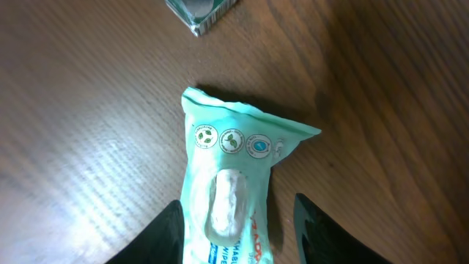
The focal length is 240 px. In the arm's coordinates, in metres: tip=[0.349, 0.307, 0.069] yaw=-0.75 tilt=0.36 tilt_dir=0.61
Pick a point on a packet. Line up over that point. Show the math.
Packet: at (239, 138)
Going straight down, the gripper lands at: (227, 193)
Gap right in the picture ≈ 0.007 m
Gap up in the picture ≈ 0.028 m
Picture right, in the arm's axes = (cos(yaw), sin(yaw)) = (cos(-0.75), sin(-0.75)) = (0.732, -0.682)
Picture up, in the arm's axes = (-sin(yaw), cos(yaw)) = (0.682, 0.732)
Move = gap right × picture right + gap up × picture up = 0.007 × (0.732, -0.682) + 0.028 × (0.682, 0.732) = (0.024, 0.016) m
New position = tip + move = (0.349, 0.307) + (0.024, 0.016) = (0.373, 0.323) m
Length of the move = √(0.024² + 0.016²) = 0.029 m
Lined up before moving (within 0.02 m)? 0.029 ≥ 0.02, so no
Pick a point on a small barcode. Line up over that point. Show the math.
Small barcode: at (210, 19)
Going straight down, the gripper lands at: (227, 193)
Gap right in the picture ≈ -0.010 m
Gap up in the picture ≈ 0.097 m
Picture right, in the arm's axes = (cos(yaw), sin(yaw)) = (cos(-0.75), sin(-0.75)) = (0.732, -0.682)
Picture up, in the arm's axes = (-sin(yaw), cos(yaw)) = (0.682, 0.732)
Move = gap right × picture right + gap up × picture up = -0.010 × (0.732, -0.682) + 0.097 × (0.682, 0.732) = (0.059, 0.078) m
New position = tip + move = (0.349, 0.307) + (0.059, 0.078) = (0.408, 0.385) m
Length of the move = √(0.059² + 0.078²) = 0.098 m
Lined up before moving (within 0.02 m)? 0.098 ≥ 0.02, so no
